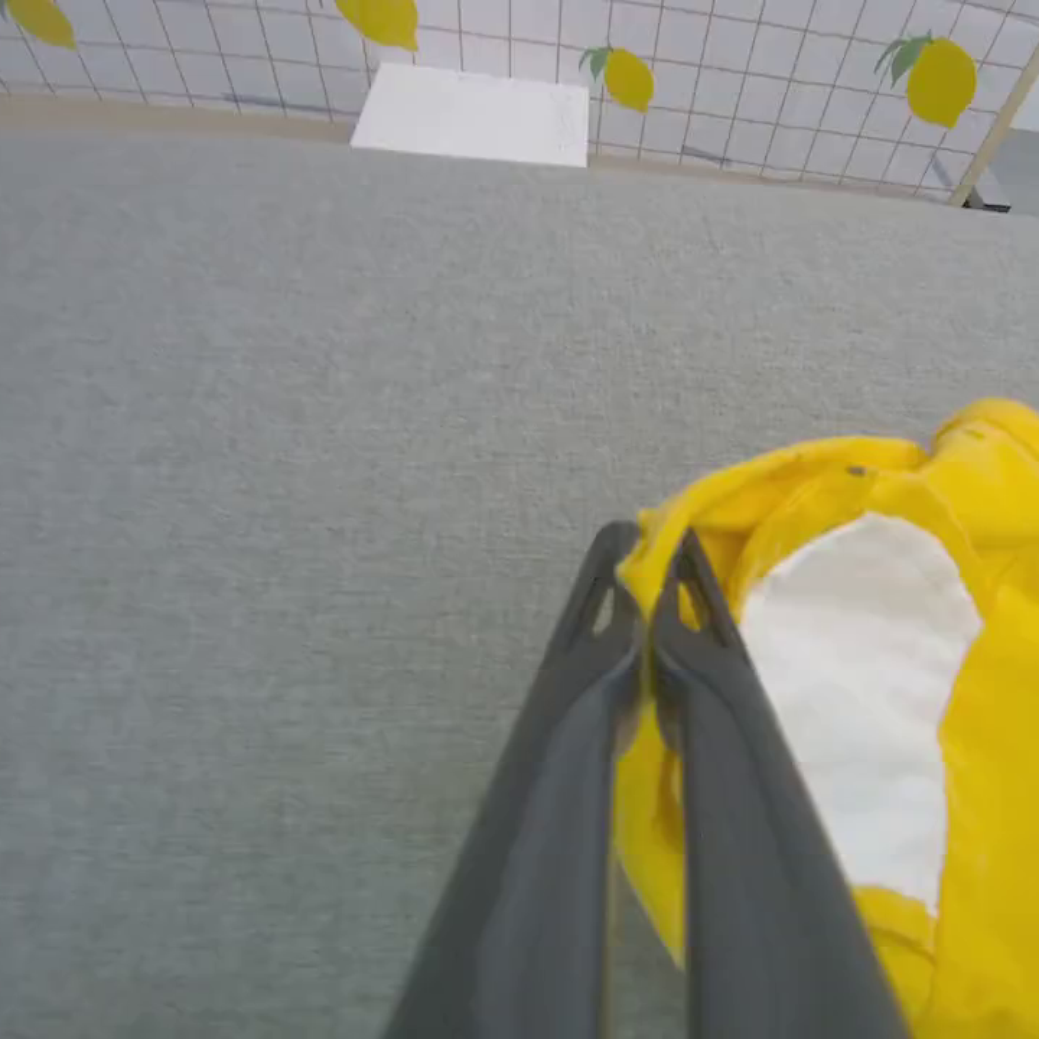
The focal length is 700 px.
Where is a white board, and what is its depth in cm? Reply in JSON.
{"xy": [442, 110], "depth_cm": 68.2}
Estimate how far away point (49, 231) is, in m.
0.246
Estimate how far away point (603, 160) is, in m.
0.800
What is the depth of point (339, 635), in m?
0.175
